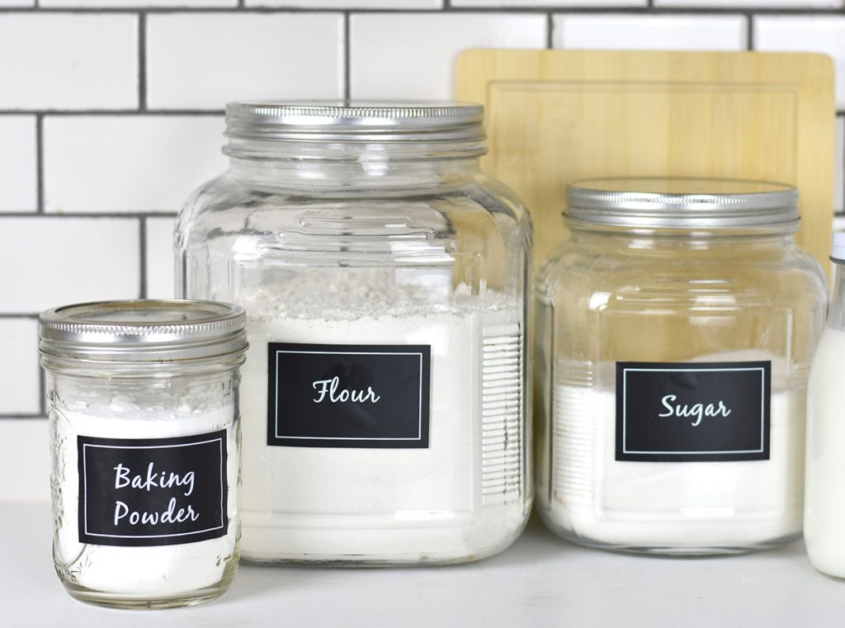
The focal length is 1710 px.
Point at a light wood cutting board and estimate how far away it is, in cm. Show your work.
Pixel: (655, 124)
Opposite edges: (457, 96), (833, 134)
Size in pixels = √((833 - 457)² + (134 - 96)²) = 378 px
True size ≈ 21.6 cm
Distance from the camera = focal length · true size / size in pixels = 1710 · 21.6 / 378 = 97.7 cm
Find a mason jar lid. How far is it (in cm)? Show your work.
Pixel: (355, 122)
Opposite edges: (225, 119), (482, 122)
Size in pixels = √((482 - 225)² + (122 - 119)²) = 257 px
True size ≈ 12.6 cm
Distance from the camera = focal length · true size / size in pixels = 1710 · 12.6 / 257 = 83.8 cm
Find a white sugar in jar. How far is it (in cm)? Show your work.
Pixel: (676, 366)
Opposite edges: (661, 554), (689, 181)
Size in pixels = √((689 - 661)² + (554 - 181)²) = 374 px
True size ≈ 19.0 cm
Distance from the camera = focal length · true size / size in pixels = 1710 · 19.0 / 374 = 86.9 cm
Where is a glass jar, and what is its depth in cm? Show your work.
Pixel: (370, 329)
Opposite edges: (332, 106), (410, 563)
Size in pixels = √((410 - 332)² + (563 - 106)²) = 464 px
True size ≈ 23.0 cm
Distance from the camera = focal length · true size / size in pixels = 1710 · 23.0 / 464 = 84.8 cm
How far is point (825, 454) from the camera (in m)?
0.843
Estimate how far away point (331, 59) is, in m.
0.977
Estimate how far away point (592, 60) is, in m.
0.975
